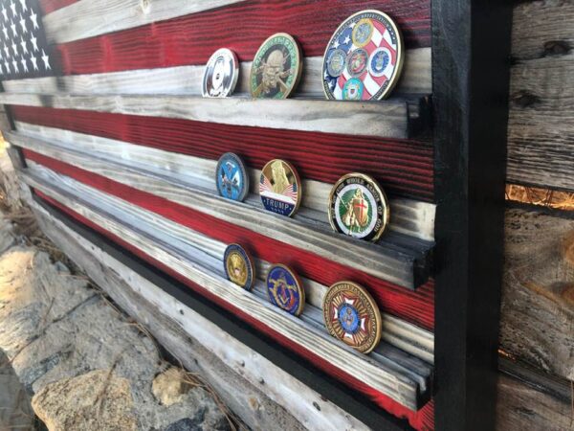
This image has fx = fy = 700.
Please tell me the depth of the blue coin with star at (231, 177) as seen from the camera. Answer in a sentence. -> Its depth is about 58.2 cm.
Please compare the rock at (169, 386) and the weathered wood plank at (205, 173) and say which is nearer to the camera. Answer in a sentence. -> The weathered wood plank sits closer.
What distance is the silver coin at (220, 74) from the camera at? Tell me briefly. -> Estimated at 56.1 cm.
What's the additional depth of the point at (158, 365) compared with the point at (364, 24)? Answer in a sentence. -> Depth difference is 42.3 cm.
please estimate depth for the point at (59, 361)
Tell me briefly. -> 90.2 cm, roughly.
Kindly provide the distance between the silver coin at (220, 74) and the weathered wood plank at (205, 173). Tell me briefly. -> Around 10.5 cm, point to point.
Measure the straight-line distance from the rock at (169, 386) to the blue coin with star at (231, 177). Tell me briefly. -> 34.0 cm
